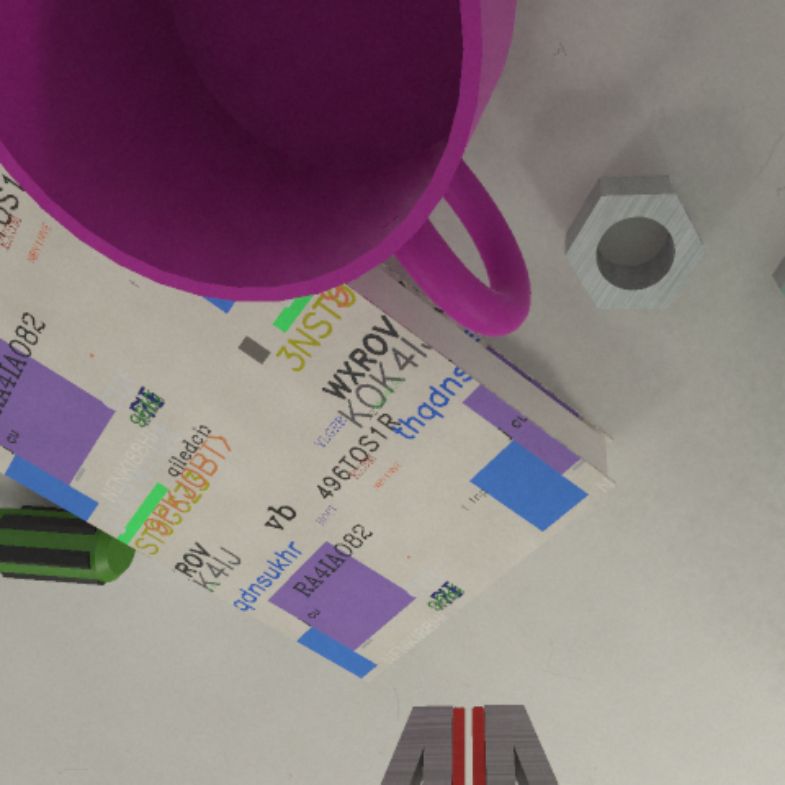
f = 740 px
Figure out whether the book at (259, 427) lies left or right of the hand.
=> left
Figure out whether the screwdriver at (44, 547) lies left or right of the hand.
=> left
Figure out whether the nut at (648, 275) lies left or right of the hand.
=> right
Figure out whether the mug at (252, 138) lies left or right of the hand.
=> left
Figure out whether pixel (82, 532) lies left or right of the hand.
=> left
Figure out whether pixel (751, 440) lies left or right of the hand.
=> right
